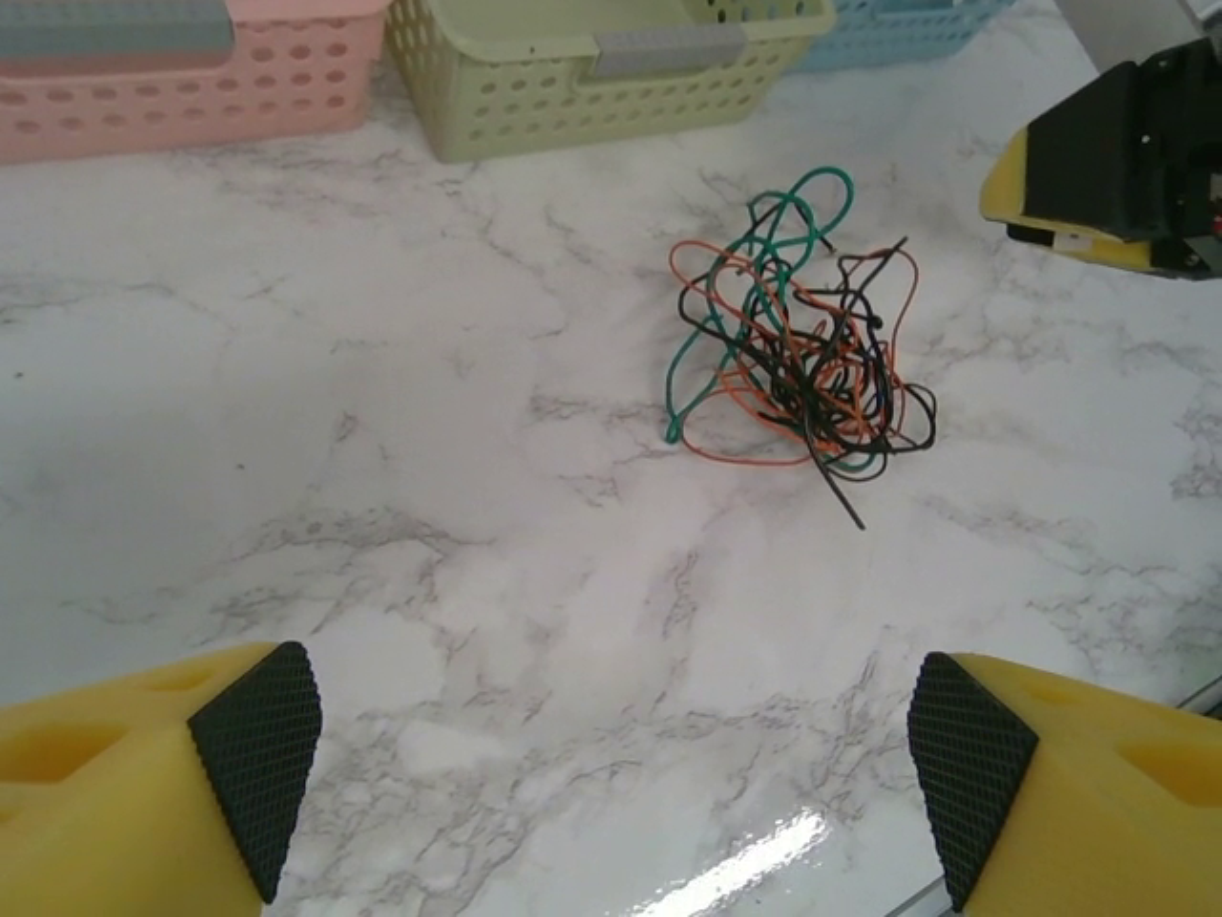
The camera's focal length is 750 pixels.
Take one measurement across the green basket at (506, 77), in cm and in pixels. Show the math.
Real size ≈ 19.8 cm
Edge pixels: (405, 81), (774, 81)
Size in pixels = 774 - 405 = 369 px
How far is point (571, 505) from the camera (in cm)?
33.3
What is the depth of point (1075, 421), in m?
0.455
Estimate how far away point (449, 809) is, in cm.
27.8
